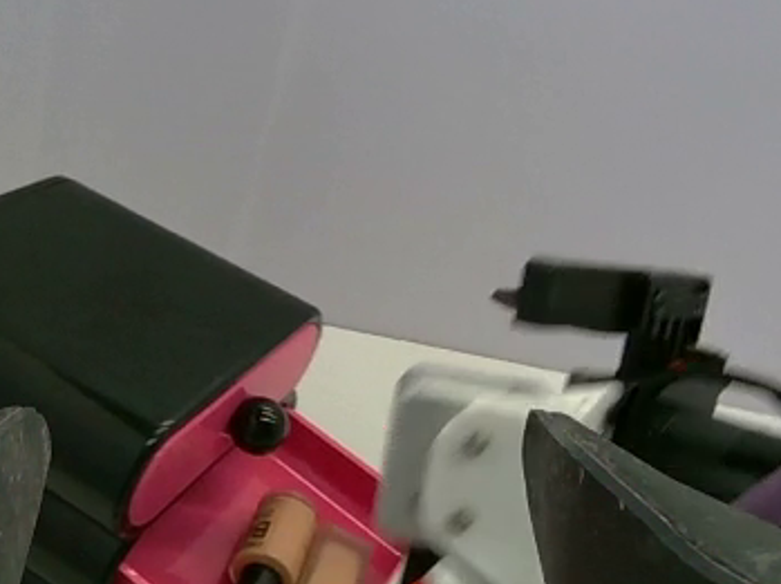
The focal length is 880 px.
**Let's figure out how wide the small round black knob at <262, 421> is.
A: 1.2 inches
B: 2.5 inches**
A

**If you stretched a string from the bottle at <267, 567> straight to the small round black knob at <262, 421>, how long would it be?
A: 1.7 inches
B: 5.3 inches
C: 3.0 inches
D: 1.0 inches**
C

